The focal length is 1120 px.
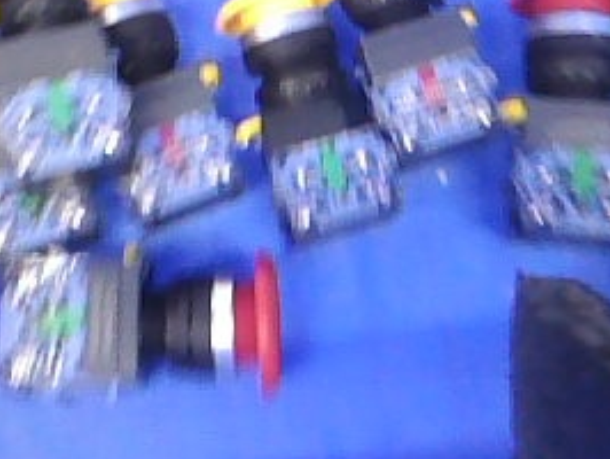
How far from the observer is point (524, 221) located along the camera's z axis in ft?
1.067

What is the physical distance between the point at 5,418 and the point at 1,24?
0.114 metres

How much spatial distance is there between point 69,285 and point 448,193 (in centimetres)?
11.8

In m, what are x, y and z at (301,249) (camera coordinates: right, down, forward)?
(-0.001, 0.006, 0.343)

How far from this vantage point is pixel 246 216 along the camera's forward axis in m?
0.344

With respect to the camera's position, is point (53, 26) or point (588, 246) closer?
point (53, 26)

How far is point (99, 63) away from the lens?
0.956 feet

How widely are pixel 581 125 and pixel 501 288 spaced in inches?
2.15

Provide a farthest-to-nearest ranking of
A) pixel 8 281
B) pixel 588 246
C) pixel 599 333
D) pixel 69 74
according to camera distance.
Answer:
1. pixel 588 246
2. pixel 8 281
3. pixel 69 74
4. pixel 599 333

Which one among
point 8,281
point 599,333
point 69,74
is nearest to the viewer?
point 599,333

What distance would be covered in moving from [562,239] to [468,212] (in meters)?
0.031

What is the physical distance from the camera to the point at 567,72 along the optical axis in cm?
32.7

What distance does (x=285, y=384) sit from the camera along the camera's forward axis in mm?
336

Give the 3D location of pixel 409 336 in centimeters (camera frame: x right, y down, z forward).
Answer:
(3.0, 3.1, 34.0)

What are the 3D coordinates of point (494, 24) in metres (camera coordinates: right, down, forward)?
(0.060, -0.065, 0.356)

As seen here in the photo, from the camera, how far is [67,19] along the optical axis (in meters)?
0.297

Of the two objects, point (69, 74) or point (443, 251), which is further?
point (443, 251)

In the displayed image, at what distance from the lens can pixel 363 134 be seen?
323 mm

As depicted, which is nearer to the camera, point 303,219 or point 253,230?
point 303,219

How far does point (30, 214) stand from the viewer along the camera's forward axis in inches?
12.22

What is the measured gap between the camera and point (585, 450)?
0.105 meters

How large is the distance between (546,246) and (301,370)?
0.082 metres

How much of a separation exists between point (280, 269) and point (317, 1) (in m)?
0.081
